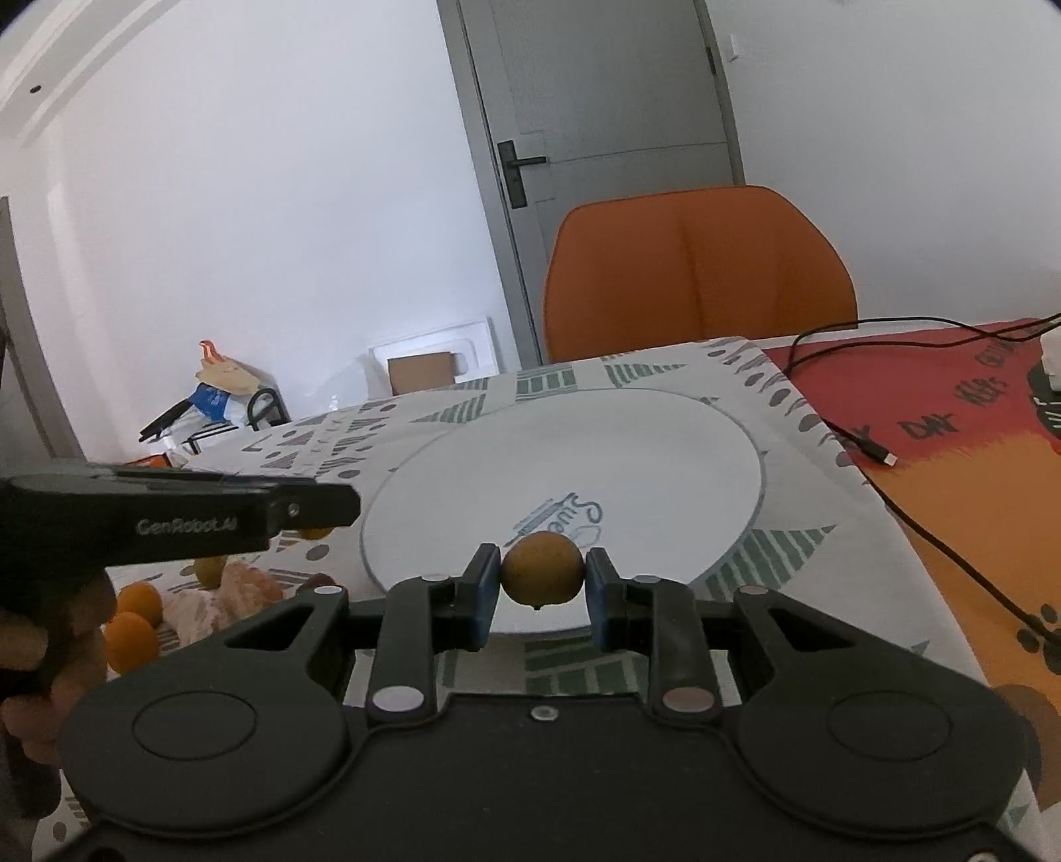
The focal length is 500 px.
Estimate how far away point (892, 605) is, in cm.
16.2
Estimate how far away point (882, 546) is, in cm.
18.4
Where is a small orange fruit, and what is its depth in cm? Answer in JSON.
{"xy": [141, 600], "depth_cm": 23.3}
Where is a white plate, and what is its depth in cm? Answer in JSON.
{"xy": [650, 477], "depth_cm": 27.5}
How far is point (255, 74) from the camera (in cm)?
122.6
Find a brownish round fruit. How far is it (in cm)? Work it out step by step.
Position in the image: (543, 569)
Edge pixels: (534, 533), (548, 604)
Span in the image = √((548 − 534)² + (604 − 533)²) = 72 px
Real span ≈ 1.9 cm
Distance from the camera = focal length × real span ÷ span in the image = 500 × 1.9 ÷ 72 = 13.2 cm
